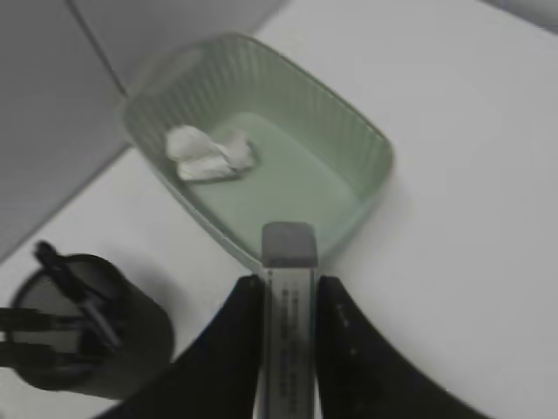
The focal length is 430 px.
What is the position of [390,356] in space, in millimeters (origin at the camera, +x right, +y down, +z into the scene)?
(20, 30, 79)

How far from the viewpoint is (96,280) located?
0.290 m

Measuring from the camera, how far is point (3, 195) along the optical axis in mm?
364

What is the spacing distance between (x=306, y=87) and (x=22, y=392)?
341mm

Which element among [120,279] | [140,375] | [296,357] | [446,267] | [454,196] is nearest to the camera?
[296,357]

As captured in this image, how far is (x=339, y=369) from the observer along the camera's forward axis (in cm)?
8.2

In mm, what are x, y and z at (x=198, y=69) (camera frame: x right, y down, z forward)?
(-76, -117, 404)

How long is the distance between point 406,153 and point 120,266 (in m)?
0.293

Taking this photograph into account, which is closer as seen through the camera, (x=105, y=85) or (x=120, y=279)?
(x=120, y=279)

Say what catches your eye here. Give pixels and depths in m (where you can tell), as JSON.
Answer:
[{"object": "black mesh pen holder", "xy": [88, 335]}, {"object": "grey-and-white eraser", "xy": [288, 289], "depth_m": 0.119}, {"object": "basket", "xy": [366, 167], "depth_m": 0.380}]

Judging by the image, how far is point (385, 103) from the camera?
460 millimetres

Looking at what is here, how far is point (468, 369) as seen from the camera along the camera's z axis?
33.6cm

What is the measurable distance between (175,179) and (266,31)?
0.225 metres

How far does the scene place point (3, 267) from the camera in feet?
1.284

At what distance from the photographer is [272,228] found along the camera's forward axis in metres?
0.126

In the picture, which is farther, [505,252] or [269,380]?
[505,252]

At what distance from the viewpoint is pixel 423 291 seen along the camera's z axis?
1.198 ft

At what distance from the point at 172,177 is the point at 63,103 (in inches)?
4.37
